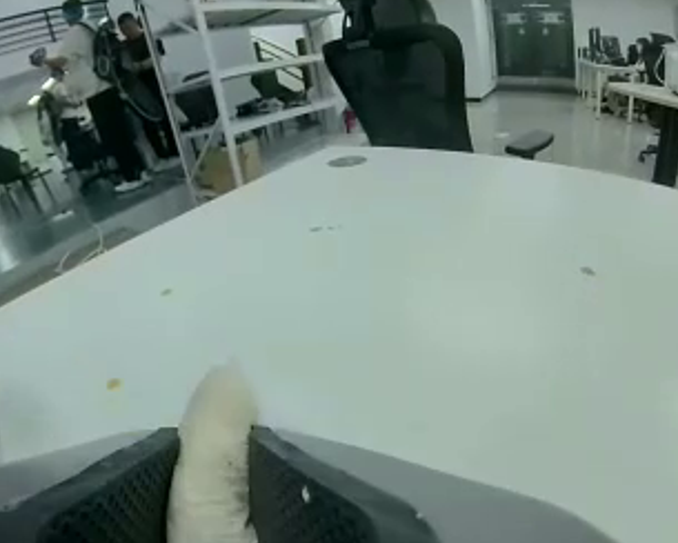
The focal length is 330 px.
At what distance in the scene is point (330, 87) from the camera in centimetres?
346.0

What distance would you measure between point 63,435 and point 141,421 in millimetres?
48

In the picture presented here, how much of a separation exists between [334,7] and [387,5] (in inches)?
99.37

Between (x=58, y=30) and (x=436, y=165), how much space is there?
26.371 feet

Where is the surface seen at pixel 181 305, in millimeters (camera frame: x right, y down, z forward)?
(-116, 27, 232)

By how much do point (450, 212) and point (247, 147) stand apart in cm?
201.5

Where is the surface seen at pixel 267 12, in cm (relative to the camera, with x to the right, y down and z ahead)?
(-39.0, -194.7, 214.3)

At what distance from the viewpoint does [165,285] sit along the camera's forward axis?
0.256 metres

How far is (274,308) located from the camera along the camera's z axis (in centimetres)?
22.7

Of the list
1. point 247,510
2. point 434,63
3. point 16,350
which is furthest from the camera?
point 434,63

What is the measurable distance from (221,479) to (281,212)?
308mm

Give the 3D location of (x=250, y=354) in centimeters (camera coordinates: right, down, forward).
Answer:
(-5.0, 4.9, 18.9)

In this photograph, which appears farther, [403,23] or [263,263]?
[403,23]

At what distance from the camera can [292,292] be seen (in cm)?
24.1

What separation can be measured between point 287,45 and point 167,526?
23.763 ft

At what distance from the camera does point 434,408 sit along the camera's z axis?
0.522ft

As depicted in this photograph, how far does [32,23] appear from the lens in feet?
12.044

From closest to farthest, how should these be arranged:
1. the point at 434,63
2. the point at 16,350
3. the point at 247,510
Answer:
the point at 247,510, the point at 16,350, the point at 434,63

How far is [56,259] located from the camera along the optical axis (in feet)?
5.415

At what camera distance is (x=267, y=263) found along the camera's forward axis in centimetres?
27.7

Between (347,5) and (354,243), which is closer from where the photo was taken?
(354,243)

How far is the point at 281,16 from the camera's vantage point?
247.2 cm

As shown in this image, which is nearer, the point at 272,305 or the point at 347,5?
the point at 272,305
